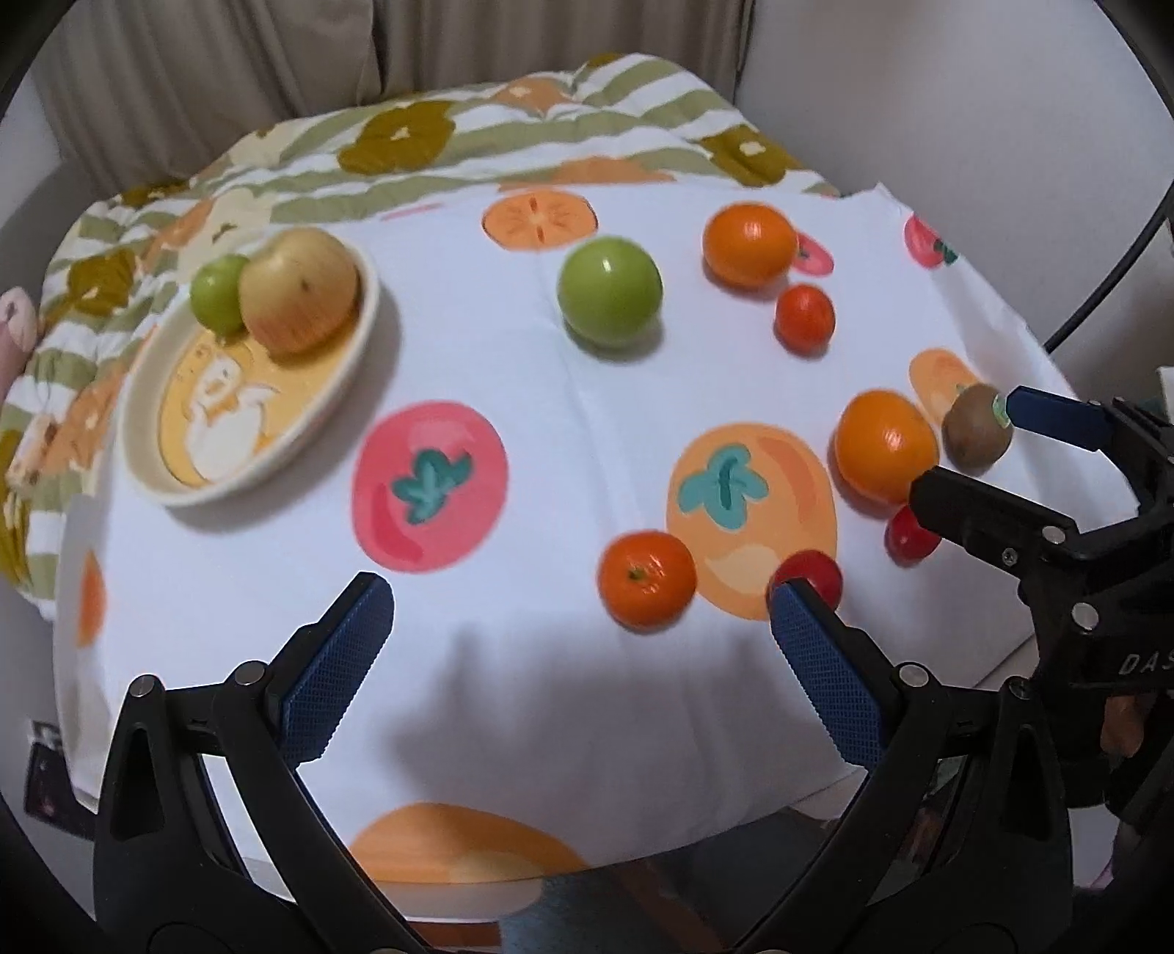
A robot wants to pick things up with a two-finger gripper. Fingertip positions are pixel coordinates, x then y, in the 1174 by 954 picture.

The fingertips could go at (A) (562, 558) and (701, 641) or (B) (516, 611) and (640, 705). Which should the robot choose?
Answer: A

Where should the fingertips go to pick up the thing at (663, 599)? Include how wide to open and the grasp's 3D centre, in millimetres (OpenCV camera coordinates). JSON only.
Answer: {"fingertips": [[584, 536], [701, 628]], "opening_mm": 60, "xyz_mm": [23, 52, 171]}

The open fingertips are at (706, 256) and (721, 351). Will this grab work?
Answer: No

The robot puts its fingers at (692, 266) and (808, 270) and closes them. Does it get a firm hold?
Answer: Yes

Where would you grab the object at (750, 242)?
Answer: [[680, 241], [803, 262]]

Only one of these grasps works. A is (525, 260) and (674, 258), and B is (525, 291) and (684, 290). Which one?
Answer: B

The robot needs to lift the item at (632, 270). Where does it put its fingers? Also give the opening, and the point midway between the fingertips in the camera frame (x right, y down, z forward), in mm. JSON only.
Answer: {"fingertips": [[536, 300], [679, 316]], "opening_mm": 74, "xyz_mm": [12, -72, 222]}

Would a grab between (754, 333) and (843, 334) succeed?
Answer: Yes

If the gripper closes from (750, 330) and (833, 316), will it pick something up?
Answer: Yes

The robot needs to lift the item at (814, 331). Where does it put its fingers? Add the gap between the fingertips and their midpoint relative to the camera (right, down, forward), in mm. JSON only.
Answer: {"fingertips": [[747, 326], [843, 330]], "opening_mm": 70, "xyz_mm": [127, -72, 240]}

